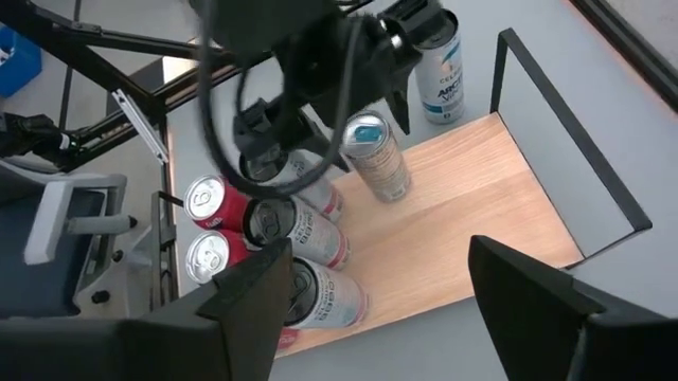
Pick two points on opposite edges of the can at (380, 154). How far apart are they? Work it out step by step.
Real span ≈ 4.9 cm
Endpoints: (356, 171), (396, 144)
Span in pixels = √((396 - 356)² + (171 - 144)²) = 48 px
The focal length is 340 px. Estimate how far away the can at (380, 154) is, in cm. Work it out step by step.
Depth = focal length · real span / span in pixels = 340 · 4.9 / 48 = 34.7 cm
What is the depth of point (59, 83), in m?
2.587
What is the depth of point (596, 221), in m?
0.384
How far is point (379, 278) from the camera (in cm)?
40.8
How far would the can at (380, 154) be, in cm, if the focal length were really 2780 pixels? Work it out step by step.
Depth = focal length · real span / span in pixels = 2780 · 4.9 / 48 = 283.8 cm
